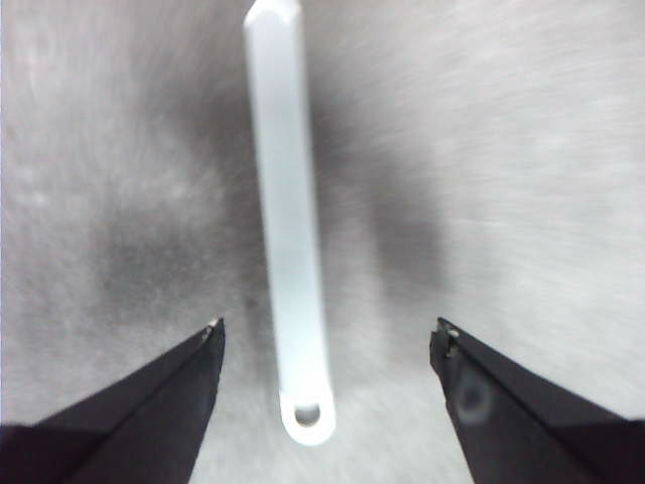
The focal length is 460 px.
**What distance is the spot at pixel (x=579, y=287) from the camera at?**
About 209 mm

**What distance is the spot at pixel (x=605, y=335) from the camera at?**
About 208 mm

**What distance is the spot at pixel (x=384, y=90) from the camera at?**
About 207 mm

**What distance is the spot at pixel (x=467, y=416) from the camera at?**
About 109 mm

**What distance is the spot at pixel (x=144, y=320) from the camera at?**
About 173 mm

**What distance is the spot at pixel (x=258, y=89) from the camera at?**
About 174 mm

